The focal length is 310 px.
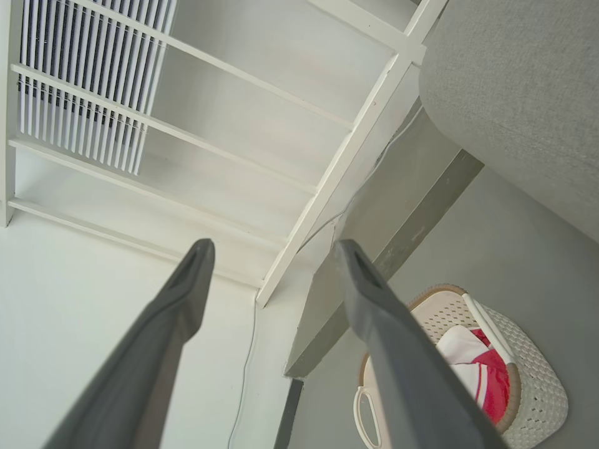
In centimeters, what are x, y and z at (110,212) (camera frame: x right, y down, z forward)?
(-59.6, -3.7, 91.4)

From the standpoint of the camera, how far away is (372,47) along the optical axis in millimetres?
878

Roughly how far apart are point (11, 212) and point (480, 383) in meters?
1.22

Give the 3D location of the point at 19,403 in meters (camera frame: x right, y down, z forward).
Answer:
(-0.778, 0.504, 0.747)

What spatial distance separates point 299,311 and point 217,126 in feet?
2.26

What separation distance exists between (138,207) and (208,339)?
0.48 meters

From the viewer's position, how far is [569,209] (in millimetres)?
240

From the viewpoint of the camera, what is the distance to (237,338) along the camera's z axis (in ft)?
3.25

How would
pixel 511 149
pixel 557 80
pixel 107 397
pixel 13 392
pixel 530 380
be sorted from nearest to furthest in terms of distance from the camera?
pixel 107 397 → pixel 557 80 → pixel 511 149 → pixel 530 380 → pixel 13 392

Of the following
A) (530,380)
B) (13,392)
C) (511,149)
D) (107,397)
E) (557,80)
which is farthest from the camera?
(13,392)

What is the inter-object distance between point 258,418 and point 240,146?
2.913 feet

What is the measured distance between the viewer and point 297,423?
983mm

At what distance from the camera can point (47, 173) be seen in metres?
0.86

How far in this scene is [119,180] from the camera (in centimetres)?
80.0

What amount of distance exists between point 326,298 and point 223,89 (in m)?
0.71

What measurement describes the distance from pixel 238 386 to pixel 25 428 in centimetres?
60.8

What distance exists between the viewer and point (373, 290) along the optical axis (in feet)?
0.28

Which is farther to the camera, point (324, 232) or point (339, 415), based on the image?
point (324, 232)

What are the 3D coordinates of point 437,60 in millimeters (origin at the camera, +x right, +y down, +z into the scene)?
(164, -194, 375)

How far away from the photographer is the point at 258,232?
2.953 feet

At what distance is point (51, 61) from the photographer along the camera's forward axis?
25.69 inches

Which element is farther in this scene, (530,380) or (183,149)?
(183,149)

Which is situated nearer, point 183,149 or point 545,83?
point 545,83
